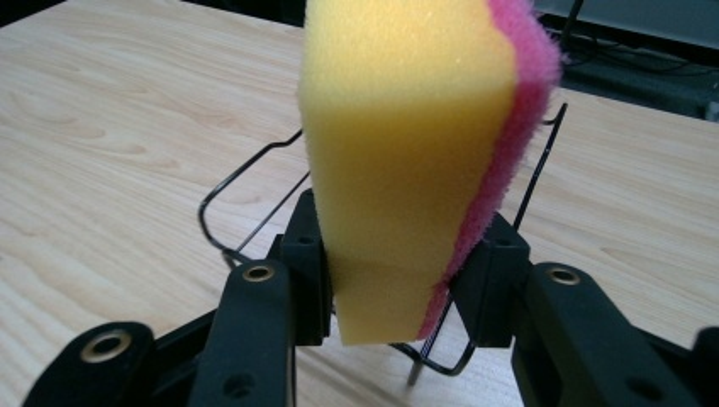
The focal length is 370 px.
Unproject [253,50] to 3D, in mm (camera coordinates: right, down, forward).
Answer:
(-114, -170, 402)

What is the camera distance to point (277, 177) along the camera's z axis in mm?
277

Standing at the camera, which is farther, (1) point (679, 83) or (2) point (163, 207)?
(1) point (679, 83)

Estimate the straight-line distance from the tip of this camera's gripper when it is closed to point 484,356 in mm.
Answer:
118

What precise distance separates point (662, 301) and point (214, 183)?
0.29 metres

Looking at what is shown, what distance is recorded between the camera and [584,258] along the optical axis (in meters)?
0.22

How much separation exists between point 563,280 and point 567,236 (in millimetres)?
188

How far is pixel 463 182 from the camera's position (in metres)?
0.05

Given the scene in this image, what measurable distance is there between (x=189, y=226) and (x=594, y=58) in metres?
1.89

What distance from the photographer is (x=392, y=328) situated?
0.10 m

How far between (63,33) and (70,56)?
68 mm

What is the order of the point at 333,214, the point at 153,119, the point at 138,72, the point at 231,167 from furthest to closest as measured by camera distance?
the point at 138,72
the point at 153,119
the point at 231,167
the point at 333,214

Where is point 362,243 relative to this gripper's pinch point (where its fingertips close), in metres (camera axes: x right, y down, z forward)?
(-0.008, -0.001, -0.044)

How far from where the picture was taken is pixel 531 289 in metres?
0.07

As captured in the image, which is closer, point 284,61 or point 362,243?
point 362,243

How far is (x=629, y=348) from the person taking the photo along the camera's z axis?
0.06 m

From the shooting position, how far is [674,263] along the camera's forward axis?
220 mm

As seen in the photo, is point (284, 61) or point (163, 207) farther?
point (284, 61)

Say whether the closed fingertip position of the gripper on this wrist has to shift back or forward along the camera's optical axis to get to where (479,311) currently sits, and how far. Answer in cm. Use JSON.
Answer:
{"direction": "back", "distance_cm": 3.2}

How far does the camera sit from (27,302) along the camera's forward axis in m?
0.22

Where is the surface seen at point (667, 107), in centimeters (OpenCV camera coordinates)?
(116.0, -36.4, 136.9)

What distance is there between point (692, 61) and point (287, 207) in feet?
6.47

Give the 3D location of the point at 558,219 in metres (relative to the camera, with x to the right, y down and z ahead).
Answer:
(0.134, 0.010, 0.244)

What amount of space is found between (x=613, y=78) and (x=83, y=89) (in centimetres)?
178.5

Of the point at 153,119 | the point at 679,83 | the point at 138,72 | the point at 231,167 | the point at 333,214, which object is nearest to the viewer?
the point at 333,214

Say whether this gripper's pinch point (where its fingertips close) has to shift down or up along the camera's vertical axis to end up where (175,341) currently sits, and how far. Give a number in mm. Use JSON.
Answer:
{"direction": "down", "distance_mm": 17}

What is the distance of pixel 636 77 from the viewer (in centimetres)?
149.8
